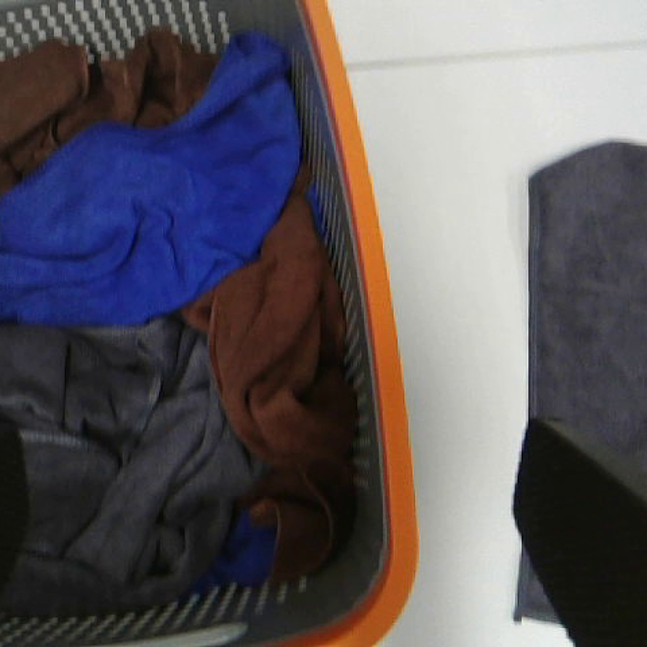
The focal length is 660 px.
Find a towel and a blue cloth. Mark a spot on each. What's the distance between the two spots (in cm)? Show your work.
Towel: pixel (616, 356), depth ≈ 44.5 cm
Blue cloth: pixel (134, 219), depth ≈ 42.0 cm
Gap in the image plane ≈ 32.8 cm
Depth gap = 44.5 - 42.0 = 2.5 cm
Total distance = √(gap in the image plane² + depth gap²) = √(32.8² + 2.5²) = 32.9 cm
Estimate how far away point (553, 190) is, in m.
0.48
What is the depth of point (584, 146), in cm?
48.5
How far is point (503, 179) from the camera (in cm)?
48.3
